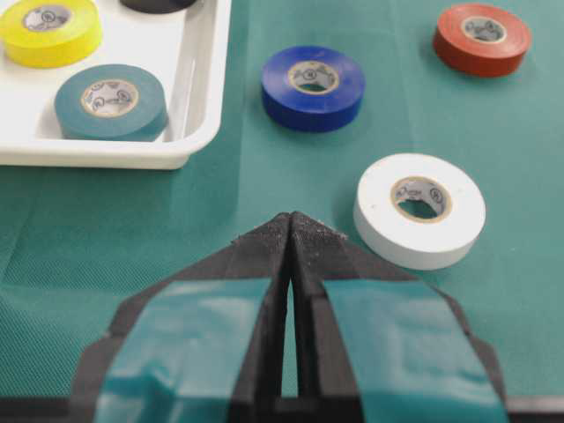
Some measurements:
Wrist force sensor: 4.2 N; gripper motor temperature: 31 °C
**If you stretched a string from pixel (519, 22) straight to the red tape at (482, 37), how long would it be? Answer in a sentence.**
That's roughly 37 mm.

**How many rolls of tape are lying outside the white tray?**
Three rolls of tape are lying outside the tray.

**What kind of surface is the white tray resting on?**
It is resting on a green, fabric-like surface.

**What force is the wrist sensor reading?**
4.2 N

**Of pixel (299, 94) and the red tape at (482, 37), which has the smaller depth? Answer in a sentence.**
It looks like pixel (299, 94) is nearer.

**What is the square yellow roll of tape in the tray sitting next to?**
The yellow roll of tape is round, not square, and it sits near a teal roll.

